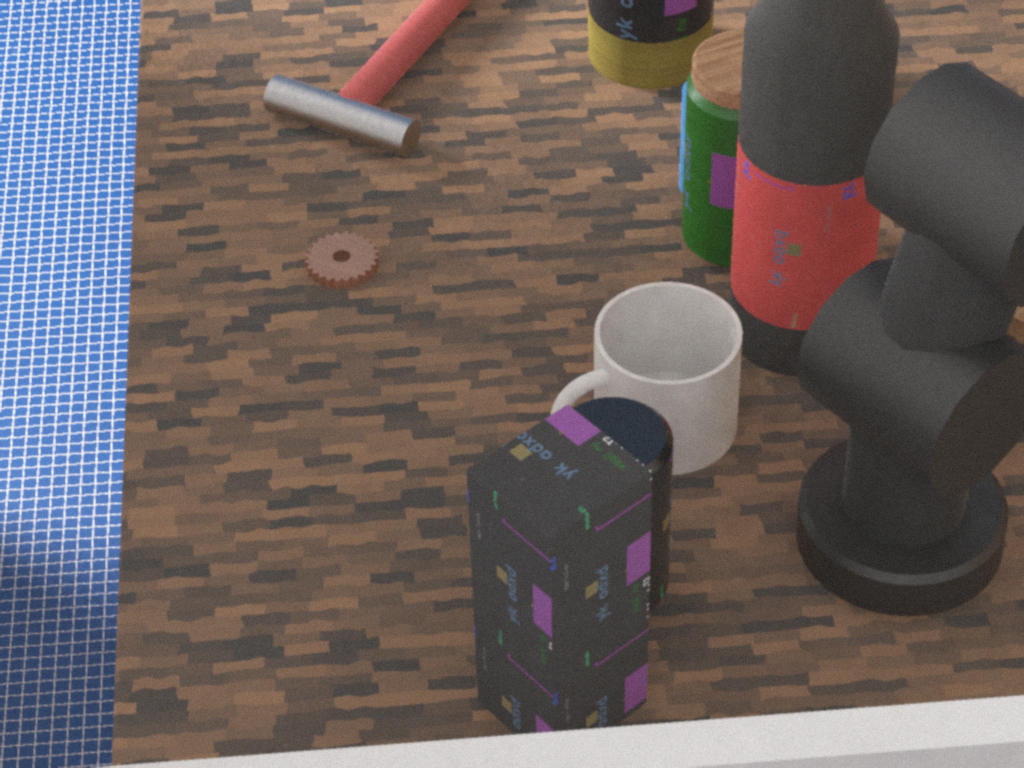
Which is nearer in depth, the box at x=560, y=577 or the mug at x=670, y=350?

The box

Which is nearer in depth, the gear at x=347, y=270 or pixel x=509, y=513?

Pixel x=509, y=513

Which is nearer in depth, pixel x=431, y=34 or pixel x=609, y=399?

Pixel x=609, y=399

Which is nearer in depth, pixel x=715, y=545 or pixel x=362, y=89?

Pixel x=715, y=545

